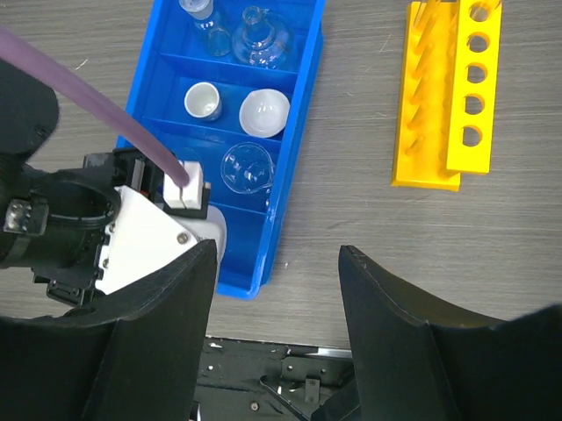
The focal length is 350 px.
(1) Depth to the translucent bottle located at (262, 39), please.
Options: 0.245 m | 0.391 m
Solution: 0.391 m
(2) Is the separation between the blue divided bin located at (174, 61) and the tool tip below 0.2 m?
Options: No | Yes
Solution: No
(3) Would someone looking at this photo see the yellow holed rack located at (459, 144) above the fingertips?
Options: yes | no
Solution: yes
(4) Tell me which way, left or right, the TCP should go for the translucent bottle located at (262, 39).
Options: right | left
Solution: left
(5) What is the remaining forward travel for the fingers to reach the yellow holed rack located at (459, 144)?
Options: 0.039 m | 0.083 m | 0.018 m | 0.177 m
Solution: 0.177 m
